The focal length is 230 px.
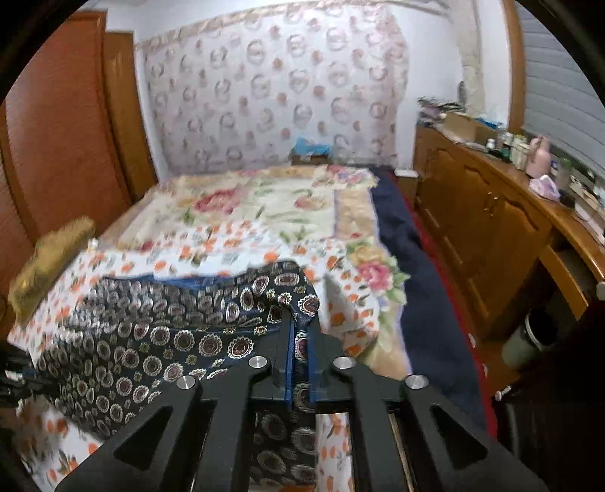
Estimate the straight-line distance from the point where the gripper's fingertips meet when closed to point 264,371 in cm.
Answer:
5.6

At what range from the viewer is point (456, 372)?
384 mm

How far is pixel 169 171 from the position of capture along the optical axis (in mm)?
2021

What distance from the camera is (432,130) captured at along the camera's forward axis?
1.34 m

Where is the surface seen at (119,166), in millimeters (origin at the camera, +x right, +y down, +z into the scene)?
(-1088, -580, 1041)

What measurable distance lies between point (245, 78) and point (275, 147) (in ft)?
2.23

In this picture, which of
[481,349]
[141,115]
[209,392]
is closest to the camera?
[209,392]

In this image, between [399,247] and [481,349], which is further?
[481,349]

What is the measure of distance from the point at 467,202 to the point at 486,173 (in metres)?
0.23

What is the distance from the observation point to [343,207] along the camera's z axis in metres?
0.93

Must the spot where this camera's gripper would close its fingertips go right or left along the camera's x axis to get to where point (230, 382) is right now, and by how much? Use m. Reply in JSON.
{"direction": "left", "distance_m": 0.023}

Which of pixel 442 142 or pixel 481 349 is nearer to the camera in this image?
pixel 481 349

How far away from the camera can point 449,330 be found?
0.47 meters

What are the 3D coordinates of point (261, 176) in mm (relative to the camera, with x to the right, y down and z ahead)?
(-214, -473, 1240)

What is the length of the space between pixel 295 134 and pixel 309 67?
60.3 cm

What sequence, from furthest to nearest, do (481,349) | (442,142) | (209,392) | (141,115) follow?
(141,115), (442,142), (481,349), (209,392)

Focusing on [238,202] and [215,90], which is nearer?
[238,202]

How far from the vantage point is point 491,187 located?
823mm

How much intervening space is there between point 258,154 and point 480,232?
1.77m

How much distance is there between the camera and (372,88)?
1429 mm

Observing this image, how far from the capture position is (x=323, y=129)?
5.636 ft

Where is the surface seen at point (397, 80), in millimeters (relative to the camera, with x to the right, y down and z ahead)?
(769, -1437, 1345)

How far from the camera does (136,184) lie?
125.2 centimetres

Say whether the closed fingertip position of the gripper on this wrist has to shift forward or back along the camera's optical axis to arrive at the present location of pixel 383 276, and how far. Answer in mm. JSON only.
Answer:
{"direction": "forward", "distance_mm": 487}

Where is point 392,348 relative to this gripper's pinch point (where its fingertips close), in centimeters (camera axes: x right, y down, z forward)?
(19.5, 14.5, 32.6)

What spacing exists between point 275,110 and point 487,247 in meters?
1.78

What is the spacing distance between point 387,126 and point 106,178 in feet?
6.67
